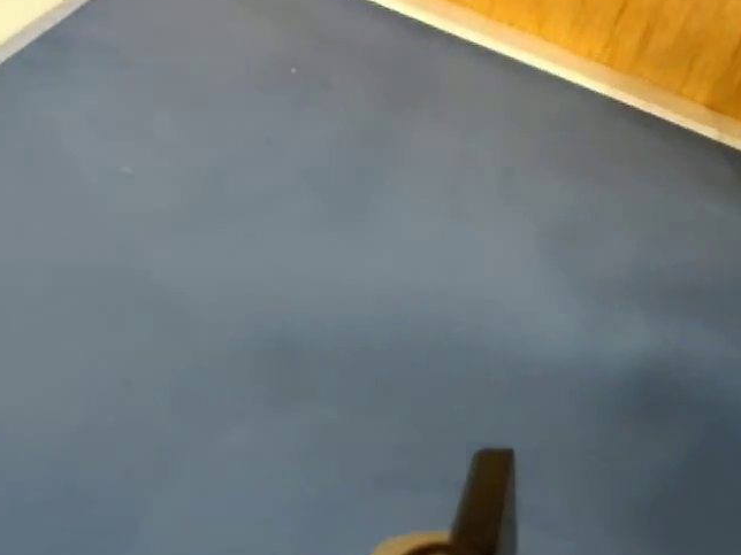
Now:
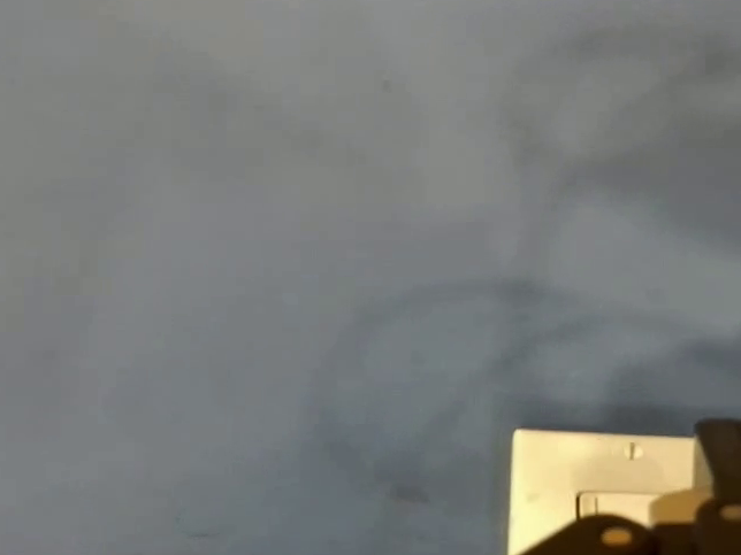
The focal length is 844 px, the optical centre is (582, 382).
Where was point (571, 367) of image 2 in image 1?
out of view
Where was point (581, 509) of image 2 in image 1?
out of view
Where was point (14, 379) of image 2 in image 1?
out of view
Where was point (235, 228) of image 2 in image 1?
out of view
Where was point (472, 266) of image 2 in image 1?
out of view
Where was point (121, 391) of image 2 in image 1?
out of view
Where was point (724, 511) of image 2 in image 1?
on the gripper
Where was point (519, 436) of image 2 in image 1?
out of view
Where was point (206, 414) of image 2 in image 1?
out of view
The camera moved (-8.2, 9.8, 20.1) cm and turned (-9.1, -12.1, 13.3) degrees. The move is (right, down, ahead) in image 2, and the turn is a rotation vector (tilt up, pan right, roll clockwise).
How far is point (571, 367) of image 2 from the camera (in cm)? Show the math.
In image 1: out of view, so can't triangulate
Estimated depth ≈ 26.7 cm
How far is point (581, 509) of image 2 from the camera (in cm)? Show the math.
In image 1: out of view, so can't triangulate
Estimated depth ≈ 22.4 cm
